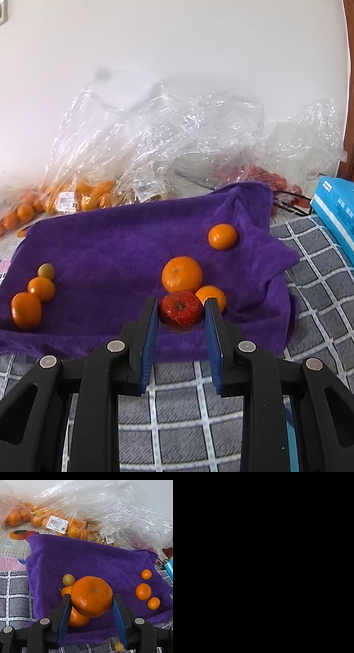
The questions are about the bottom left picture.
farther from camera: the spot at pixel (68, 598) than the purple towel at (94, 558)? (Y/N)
N.
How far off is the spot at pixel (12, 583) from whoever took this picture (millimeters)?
193
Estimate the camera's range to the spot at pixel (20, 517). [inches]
11.4
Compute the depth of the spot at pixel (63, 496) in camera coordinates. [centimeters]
29.1
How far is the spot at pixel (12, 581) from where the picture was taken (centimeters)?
19.5
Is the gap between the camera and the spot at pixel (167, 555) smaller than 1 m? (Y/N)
Y.
